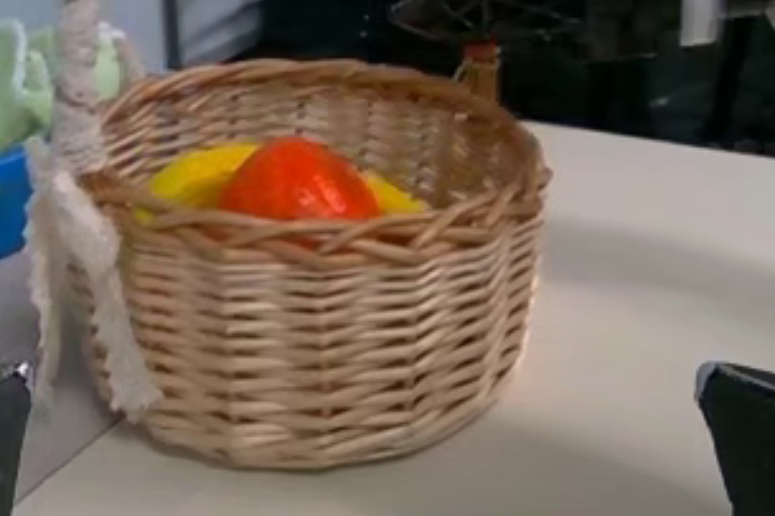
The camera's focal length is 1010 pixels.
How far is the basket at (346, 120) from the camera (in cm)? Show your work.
Actual size ≈ 17.3 cm
Endpoints: (63, 70), (541, 156)
Apparent size = √((541 - 63)² + (156 - 70)²) = 486 px
Depth = focal length · actual size / apparent size = 1010 · 17.3 / 486 = 36.0 cm
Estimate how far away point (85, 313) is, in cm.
36.7
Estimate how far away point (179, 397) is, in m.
0.367
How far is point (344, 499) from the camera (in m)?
0.360
